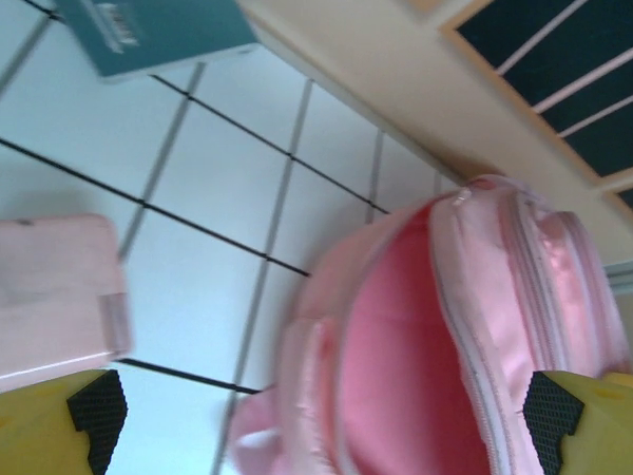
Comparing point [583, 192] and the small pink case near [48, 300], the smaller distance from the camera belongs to the small pink case near [48, 300].
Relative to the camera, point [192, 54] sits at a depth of 33 cm.
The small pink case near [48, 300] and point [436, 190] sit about 42 cm from each other.
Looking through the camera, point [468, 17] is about 38 cm away.
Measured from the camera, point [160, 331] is 27 cm away.
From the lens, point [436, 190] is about 50 cm away.
